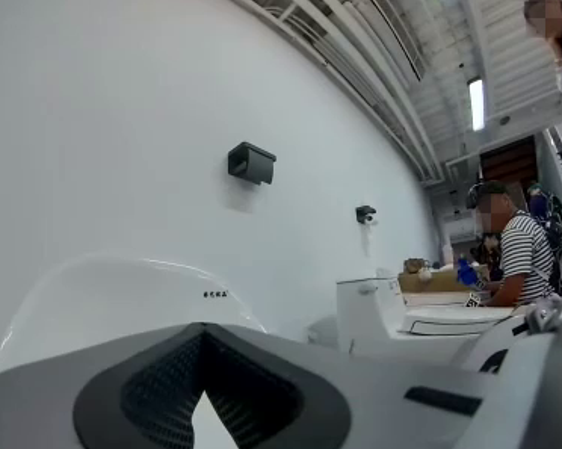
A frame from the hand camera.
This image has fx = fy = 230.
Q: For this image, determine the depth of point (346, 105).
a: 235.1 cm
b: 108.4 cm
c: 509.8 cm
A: a: 235.1 cm
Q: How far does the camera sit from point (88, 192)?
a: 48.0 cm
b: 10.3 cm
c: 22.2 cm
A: a: 48.0 cm
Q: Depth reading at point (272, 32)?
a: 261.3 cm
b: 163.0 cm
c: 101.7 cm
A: b: 163.0 cm
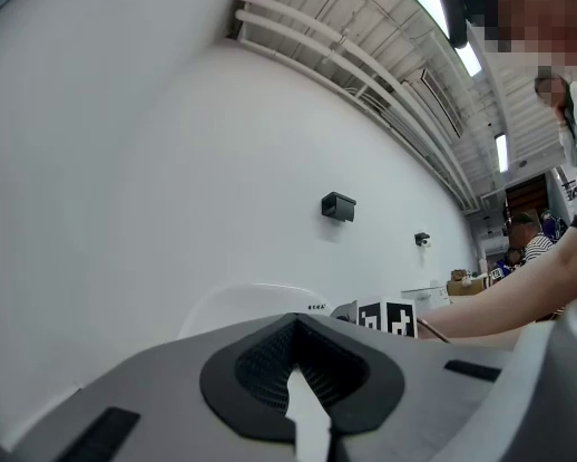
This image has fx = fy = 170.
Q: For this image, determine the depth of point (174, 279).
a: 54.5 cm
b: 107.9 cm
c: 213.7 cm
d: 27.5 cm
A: a: 54.5 cm
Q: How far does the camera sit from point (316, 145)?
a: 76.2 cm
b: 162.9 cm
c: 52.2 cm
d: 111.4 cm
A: d: 111.4 cm
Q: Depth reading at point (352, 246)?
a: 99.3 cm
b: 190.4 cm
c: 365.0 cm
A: a: 99.3 cm
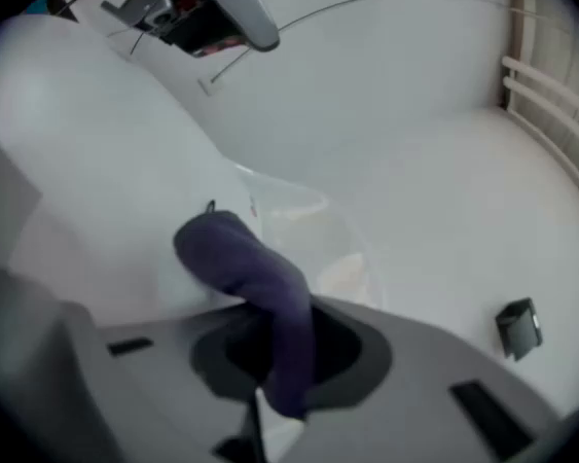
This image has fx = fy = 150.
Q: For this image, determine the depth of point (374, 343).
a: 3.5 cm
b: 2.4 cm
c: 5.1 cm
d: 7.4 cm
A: c: 5.1 cm
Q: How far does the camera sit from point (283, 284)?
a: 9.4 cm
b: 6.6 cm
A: a: 9.4 cm
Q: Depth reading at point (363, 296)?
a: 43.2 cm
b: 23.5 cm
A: b: 23.5 cm
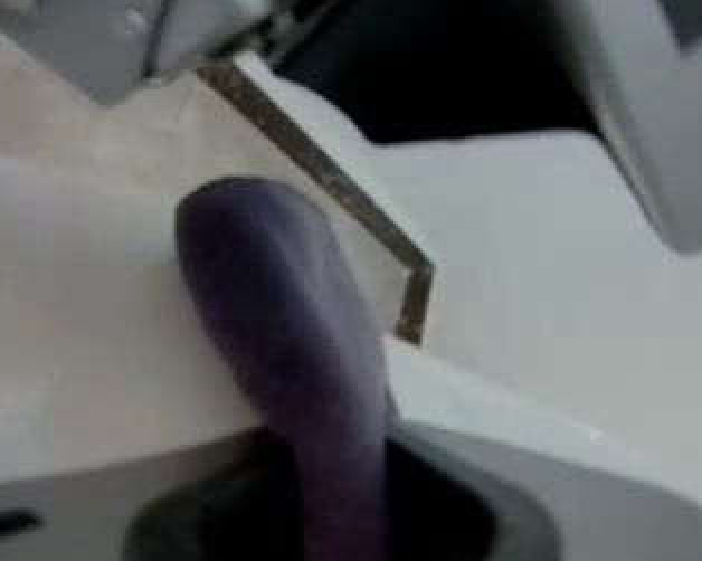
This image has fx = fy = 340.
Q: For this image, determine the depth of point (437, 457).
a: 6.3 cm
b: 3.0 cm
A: a: 6.3 cm
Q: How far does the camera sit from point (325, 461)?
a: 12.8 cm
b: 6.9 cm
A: b: 6.9 cm
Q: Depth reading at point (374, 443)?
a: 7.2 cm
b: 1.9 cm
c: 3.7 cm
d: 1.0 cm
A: a: 7.2 cm
